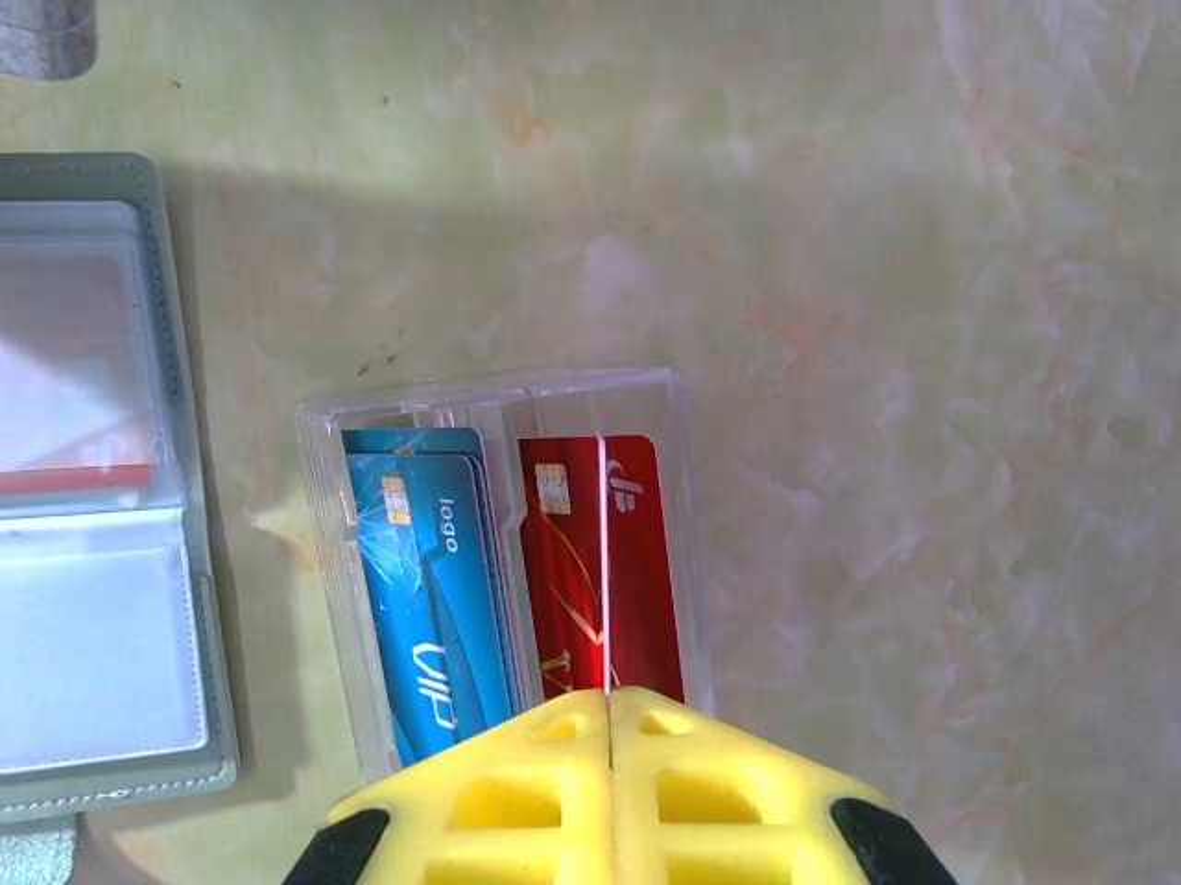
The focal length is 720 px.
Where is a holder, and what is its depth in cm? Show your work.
Pixel: (91, 496)
Edge pixels: (119, 155), (119, 802)
Apparent span = 802 - 155 = 647 px
True span: about 16.0 cm
Distance from the camera = focal length * true span / apparent span = 720 * 16.0 / 647 = 17.8 cm
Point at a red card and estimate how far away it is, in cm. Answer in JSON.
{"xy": [637, 555], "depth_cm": 13.5}
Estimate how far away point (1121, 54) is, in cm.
20.4
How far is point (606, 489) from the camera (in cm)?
13.6
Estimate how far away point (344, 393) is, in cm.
18.3
